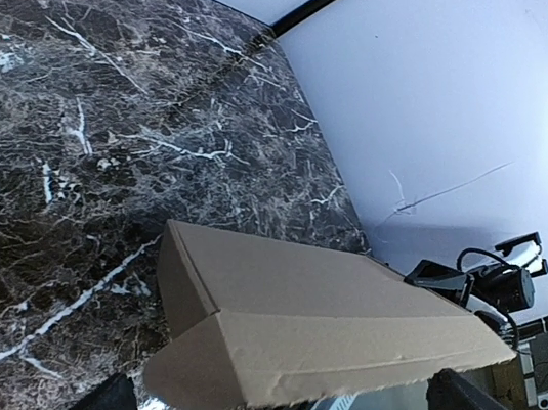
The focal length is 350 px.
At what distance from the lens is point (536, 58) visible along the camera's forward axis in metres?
0.616

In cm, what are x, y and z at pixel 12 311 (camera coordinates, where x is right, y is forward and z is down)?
(-20.4, 21.3, 8.2)

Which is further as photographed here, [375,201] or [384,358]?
[375,201]

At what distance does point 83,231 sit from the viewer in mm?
292

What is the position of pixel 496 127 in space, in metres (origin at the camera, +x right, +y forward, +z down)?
(0.520, 0.697, -0.185)

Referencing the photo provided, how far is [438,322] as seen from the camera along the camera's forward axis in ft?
0.806

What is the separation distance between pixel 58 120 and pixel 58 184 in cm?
7.2

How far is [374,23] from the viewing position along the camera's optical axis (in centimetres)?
80.9

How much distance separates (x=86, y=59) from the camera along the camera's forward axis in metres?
0.354

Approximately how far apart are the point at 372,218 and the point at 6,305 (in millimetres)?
821

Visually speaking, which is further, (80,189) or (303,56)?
(303,56)

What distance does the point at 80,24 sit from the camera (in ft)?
1.180

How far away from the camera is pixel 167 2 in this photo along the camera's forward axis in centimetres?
52.7

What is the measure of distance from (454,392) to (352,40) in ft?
3.034

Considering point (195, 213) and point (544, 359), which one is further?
point (544, 359)

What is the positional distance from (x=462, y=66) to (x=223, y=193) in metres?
0.654

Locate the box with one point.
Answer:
[319,312]

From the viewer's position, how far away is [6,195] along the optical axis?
0.787 feet
